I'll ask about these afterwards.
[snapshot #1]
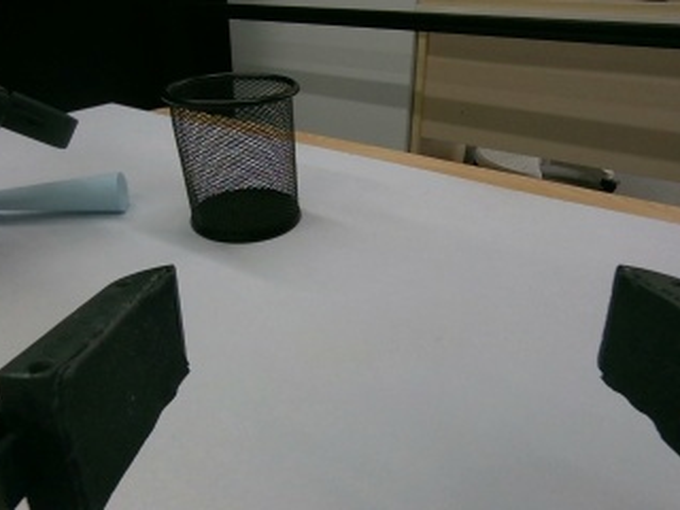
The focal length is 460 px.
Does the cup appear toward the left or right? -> left
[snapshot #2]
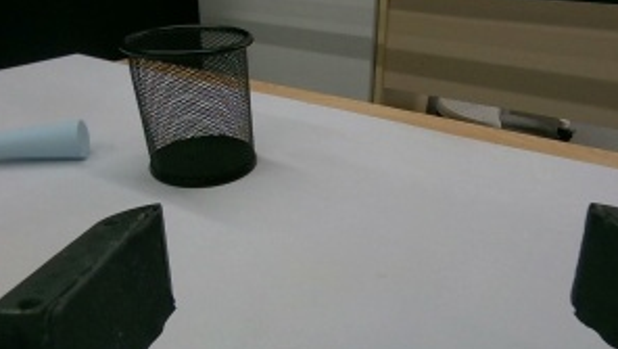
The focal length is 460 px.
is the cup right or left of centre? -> left
